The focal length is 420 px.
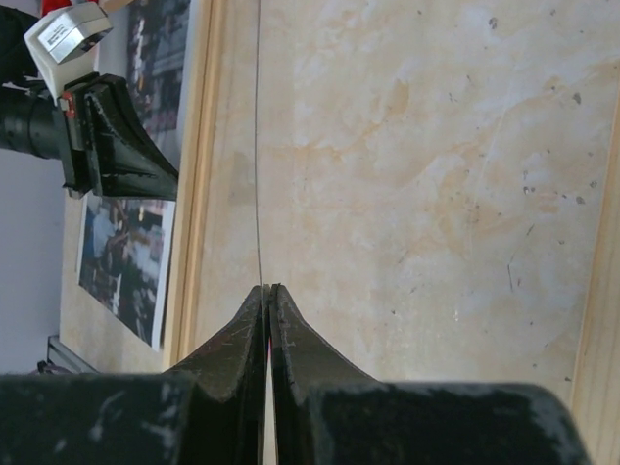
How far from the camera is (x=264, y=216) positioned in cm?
32.2

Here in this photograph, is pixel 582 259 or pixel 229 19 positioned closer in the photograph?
pixel 582 259

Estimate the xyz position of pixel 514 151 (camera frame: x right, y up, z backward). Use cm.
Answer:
(9.3, 3.7, -19.9)

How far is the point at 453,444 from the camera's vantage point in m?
0.03

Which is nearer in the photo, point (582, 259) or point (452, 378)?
point (582, 259)

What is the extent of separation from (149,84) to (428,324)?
1.357 feet

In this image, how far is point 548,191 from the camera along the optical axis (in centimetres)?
18.8

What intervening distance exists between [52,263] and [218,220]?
564 millimetres

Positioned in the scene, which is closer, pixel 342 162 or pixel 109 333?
pixel 342 162

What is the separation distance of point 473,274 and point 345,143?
11.3 centimetres

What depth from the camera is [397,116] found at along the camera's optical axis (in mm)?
244

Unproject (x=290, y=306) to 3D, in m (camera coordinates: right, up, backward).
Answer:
(-0.006, -0.021, -0.119)

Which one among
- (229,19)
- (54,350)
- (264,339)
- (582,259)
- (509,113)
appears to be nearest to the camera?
(264,339)

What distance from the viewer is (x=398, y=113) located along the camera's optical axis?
244 millimetres

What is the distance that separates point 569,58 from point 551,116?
0.081 feet

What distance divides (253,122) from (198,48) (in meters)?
0.10

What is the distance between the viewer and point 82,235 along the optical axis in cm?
61.8

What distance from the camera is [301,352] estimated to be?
86 mm

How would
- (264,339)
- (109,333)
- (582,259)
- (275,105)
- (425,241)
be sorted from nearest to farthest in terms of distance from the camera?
1. (264,339)
2. (582,259)
3. (425,241)
4. (275,105)
5. (109,333)

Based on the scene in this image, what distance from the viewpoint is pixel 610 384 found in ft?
0.56

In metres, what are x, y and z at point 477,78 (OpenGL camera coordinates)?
(0.082, 0.075, -0.212)

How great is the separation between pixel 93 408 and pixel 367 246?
0.23 meters

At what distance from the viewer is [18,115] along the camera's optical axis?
1.126 ft
